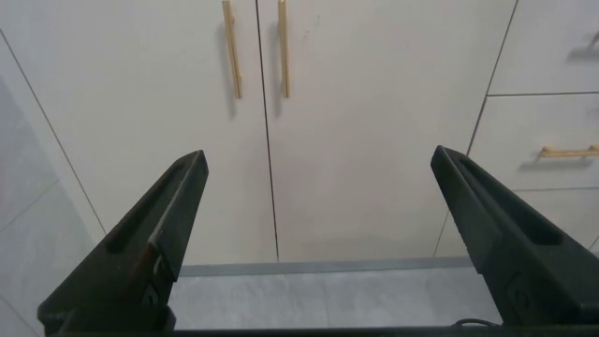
distance from the double cabinet doors at (262, 122) to the surface at (28, 237) - 48.0cm
distance from the surface at (366, 78) to the surface at (385, 212) - 31.1cm
distance from the surface at (343, 230) to the surface at (447, 315) - 35.9cm
distance from the surface at (510, 108) to the surface at (110, 215) - 84.2cm
the surface at (28, 237) range from camera - 56.2cm
